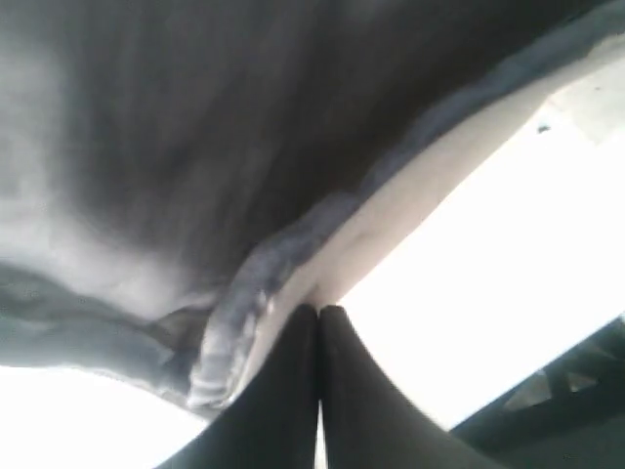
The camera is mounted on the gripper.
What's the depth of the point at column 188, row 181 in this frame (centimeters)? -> 18.6
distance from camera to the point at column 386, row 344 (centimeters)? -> 21.8
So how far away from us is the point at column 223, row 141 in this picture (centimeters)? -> 17.7
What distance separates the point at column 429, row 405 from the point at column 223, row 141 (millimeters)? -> 156
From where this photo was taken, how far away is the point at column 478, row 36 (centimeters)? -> 14.4
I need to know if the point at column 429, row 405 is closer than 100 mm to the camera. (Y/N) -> N
